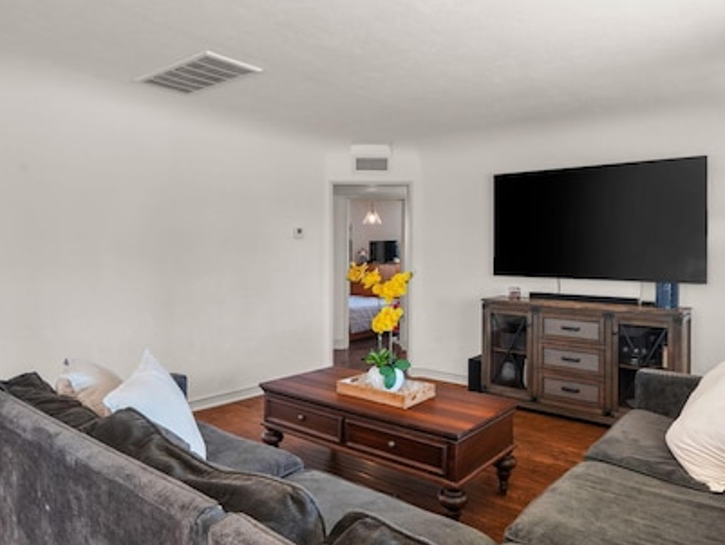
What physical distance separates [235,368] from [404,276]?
2.41 metres

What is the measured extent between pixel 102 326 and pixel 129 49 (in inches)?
76.4

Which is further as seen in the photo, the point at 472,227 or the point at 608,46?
the point at 472,227

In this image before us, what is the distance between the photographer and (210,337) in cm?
449

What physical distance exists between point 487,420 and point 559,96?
2.36 meters

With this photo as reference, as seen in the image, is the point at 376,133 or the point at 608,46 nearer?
the point at 608,46

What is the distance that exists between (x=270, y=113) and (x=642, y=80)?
8.51ft

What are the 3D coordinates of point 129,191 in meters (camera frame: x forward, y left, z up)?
(3.89, 1.73, 0.61)

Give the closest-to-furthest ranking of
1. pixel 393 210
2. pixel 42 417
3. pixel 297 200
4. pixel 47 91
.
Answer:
pixel 42 417 < pixel 47 91 < pixel 297 200 < pixel 393 210

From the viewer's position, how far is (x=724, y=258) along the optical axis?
3.92 meters

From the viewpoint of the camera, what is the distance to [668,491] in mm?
1983

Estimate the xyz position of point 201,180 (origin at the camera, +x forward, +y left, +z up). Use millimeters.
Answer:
(4357, 1332, 766)

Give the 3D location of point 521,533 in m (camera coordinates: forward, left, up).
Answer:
(1.73, -0.49, -0.80)

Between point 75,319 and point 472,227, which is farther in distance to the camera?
point 472,227

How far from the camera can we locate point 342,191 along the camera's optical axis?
5666 millimetres

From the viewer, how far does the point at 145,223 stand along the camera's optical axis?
158 inches

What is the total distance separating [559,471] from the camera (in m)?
3.26

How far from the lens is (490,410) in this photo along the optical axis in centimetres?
281

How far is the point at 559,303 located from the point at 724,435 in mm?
2293

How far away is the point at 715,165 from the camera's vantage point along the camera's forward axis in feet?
12.8

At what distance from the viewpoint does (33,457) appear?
1.31 meters

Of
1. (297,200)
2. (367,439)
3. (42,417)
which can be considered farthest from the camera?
(297,200)

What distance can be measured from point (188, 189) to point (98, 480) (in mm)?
3467
